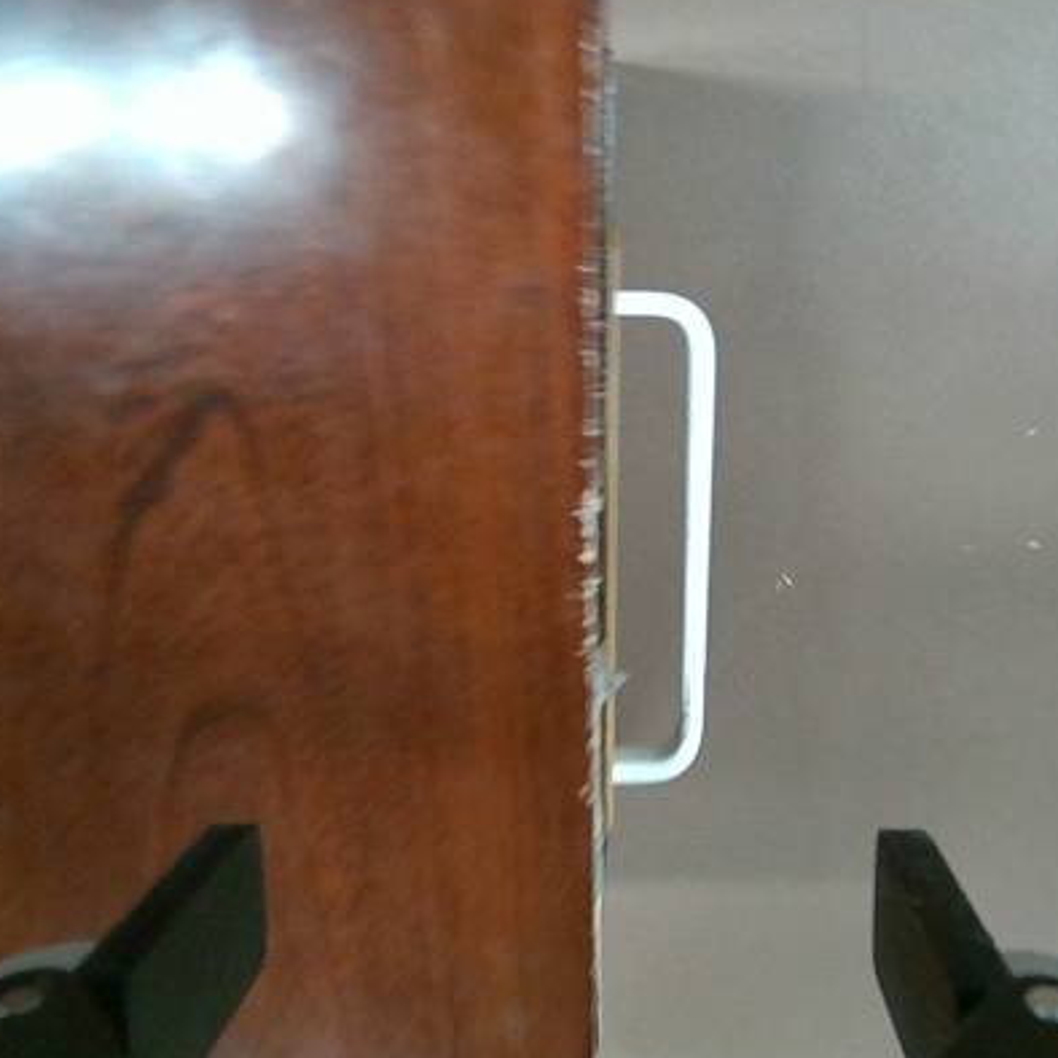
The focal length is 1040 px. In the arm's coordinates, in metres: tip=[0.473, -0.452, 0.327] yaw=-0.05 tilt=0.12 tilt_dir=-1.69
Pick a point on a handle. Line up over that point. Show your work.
Handle: pixel (635, 769)
Going straight down, the gripper lands at: (600, 622)
Offset right in the picture ≈ 0.006 m
Offset up in the picture ≈ -0.153 m
Picture right, in the arm's axes = (cos(yaw), sin(yaw)) = (cos(-0.05), sin(-0.05)) = (0.999, -0.050)
Picture up, in the arm's axes = (-sin(yaw), cos(yaw)) = (0.050, 0.999)
Move = offset right × picture right + offset up × picture up = 0.006 × (0.999, -0.050) + (-0.153) × (0.050, 0.999) = (-0.002, -0.153) m
Goal = tip + move = (0.473, -0.452) + (-0.002, -0.153) = (0.471, -0.605) m
Length of the move = √((-0.002)² + (-0.153)²) = 0.153 m
Lined up already (within 0.02 m)? 0.153 ≥ 0.02, so no
